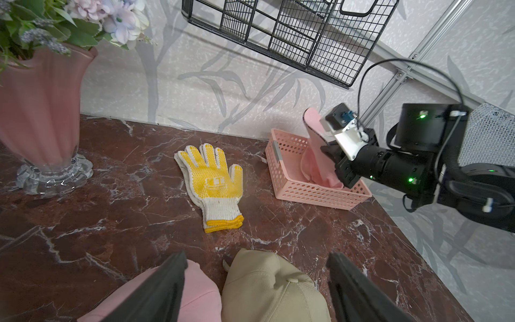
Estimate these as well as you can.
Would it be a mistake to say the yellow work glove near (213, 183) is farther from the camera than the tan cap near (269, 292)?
no
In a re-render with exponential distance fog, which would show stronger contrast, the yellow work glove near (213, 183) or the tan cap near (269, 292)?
the tan cap
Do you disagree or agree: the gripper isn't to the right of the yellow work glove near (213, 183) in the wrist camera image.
disagree
